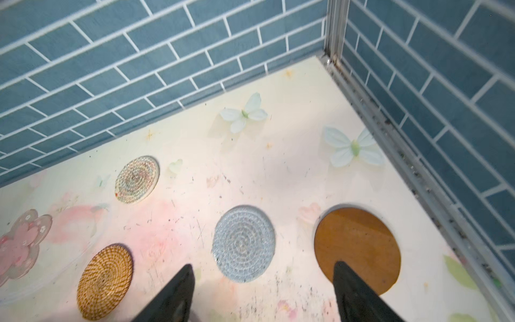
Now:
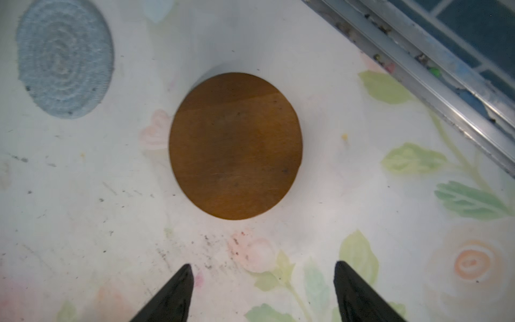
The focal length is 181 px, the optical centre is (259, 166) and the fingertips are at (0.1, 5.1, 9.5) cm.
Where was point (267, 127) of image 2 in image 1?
[380, 251]
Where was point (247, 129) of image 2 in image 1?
[368, 244]
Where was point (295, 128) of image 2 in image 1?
[397, 261]
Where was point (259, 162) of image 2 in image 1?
[369, 266]
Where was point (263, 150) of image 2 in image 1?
[374, 261]
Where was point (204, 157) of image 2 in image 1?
[336, 243]
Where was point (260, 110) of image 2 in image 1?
[379, 240]
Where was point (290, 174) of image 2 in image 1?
[386, 284]
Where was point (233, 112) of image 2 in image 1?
[363, 231]
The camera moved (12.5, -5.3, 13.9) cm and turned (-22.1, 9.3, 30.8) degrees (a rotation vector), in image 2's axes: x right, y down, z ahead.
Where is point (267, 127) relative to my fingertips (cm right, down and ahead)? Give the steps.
In image 1: (380, 251)
Lens distortion: small
Corrected for the turn = (380, 251) rotated by (22.1, -9.3, -30.8) degrees = (344, 119)
Disparity in x = 344 - 267 = 77 px
Pixels from centre = 344 - 259 = 85 px
Depth = (focal length · move right - pixels from centre · move ahead) / disparity = (181 · 12.5 - 85 · 13.9) / 77 = (2262.5 - 1181.5) / 77 = 1081 / 77 = 14.0 cm
Right of the camera ≈ 0.6 cm
Down from the camera ≈ -2.8 cm
From the fingertips = (right, down, depth) - fingertips = (0.6, -2.8, 14.0) - (0.1, 5.1, 9.5) = (0.5, -7.9, 4.5) cm
If I closed now, would that point be between the fingertips? no
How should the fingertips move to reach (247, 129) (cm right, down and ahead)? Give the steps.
In image 1: (368, 244)
Lens distortion: small
Corrected for the turn = (368, 244) rotated by (22.1, -9.3, -30.8) degrees = (334, 119)
Disparity in x = 334 - 247 = 87 px
Pixels from centre = 334 - 259 = 75 px
Depth = (focal length · move right - pixels from centre · move ahead) / disparity = (181 · 12.5 - 75 · 13.9) / 87 = (2262.5 - 1042.5) / 87 = 1220 / 87 = 14.0 cm
Right of the camera ≈ -0.9 cm
Down from the camera ≈ -2.7 cm
From the fingertips = (right, down, depth) - fingertips = (-0.9, -2.7, 14.0) - (0.1, 5.1, 9.5) = (-1.0, -7.8, 4.5) cm
If I closed now, would that point be between the fingertips? no
